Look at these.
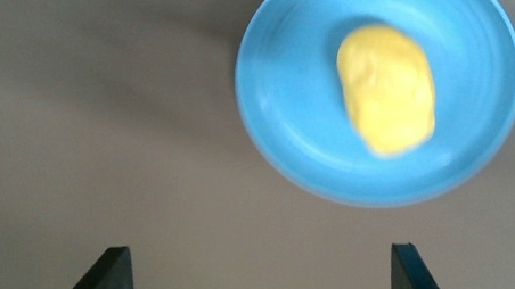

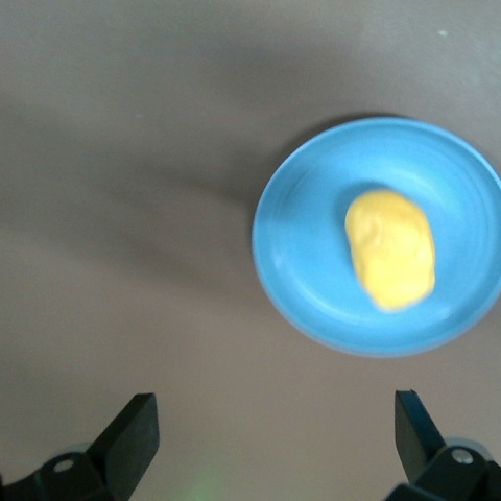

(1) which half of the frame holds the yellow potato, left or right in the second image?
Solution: right
